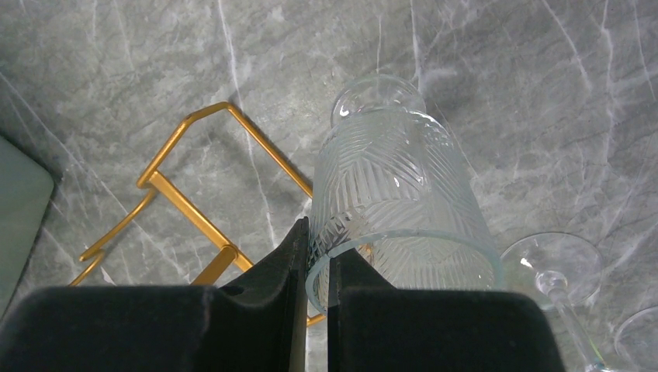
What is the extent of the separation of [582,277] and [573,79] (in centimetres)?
13.8

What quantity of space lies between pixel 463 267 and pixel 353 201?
1.98 inches

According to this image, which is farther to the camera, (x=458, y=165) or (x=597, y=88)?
(x=597, y=88)

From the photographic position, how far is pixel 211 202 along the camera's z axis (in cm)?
27.3

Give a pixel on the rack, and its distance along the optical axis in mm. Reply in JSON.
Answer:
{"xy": [186, 210], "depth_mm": 219}

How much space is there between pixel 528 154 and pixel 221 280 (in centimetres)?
26.9

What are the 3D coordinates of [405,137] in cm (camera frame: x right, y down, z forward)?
(2.7, -1.8, 12.9)

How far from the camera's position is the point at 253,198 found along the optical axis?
0.859ft

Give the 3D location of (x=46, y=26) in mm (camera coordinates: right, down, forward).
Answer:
(-202, -111, 234)

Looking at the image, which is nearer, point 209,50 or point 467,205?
point 467,205

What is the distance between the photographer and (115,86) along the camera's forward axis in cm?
24.3

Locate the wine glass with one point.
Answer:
[396,194]

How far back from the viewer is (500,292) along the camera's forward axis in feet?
0.111

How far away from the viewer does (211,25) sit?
210mm

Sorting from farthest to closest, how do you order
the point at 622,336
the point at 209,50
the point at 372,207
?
the point at 622,336 > the point at 209,50 > the point at 372,207

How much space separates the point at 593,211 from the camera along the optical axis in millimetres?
212

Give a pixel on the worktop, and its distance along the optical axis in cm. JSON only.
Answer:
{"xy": [543, 93], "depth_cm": 18.9}

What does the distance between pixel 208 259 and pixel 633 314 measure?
335mm

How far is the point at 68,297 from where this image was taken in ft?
0.107

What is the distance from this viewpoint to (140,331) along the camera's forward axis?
31mm
